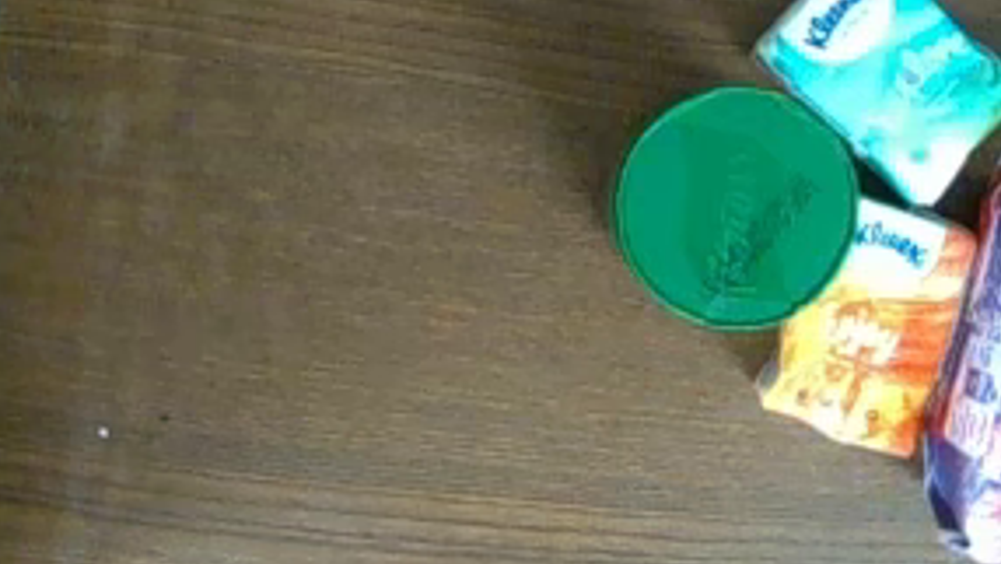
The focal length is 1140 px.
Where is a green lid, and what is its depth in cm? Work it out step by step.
Pixel: (736, 183)
Edges: (652, 292), (821, 124)
Span in the image = sqrt((821 - 652)**2 + (292 - 124)**2) = 238 px
Physical span ~ 6.5 cm
Distance = focal length * physical span / span in the image = 1140 * 6.5 / 238 = 31.1 cm
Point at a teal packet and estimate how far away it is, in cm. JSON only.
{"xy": [869, 50], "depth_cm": 36.0}
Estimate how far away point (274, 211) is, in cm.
39.6
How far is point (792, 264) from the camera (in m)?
0.310
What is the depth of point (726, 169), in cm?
31.0
